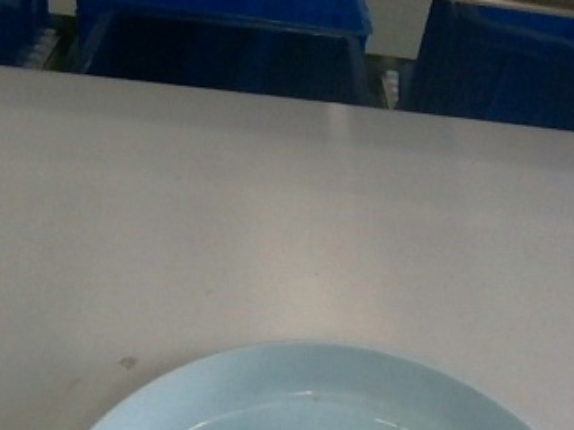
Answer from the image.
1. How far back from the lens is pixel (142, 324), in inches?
Around 10.7 inches.
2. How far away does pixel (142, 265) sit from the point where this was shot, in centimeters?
I'd say 29.4 centimeters.
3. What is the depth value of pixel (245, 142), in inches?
That's 14.3 inches.
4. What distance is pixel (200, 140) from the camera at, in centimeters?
I'd estimate 36.0 centimeters.
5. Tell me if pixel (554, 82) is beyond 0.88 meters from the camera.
No
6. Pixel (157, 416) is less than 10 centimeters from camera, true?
No
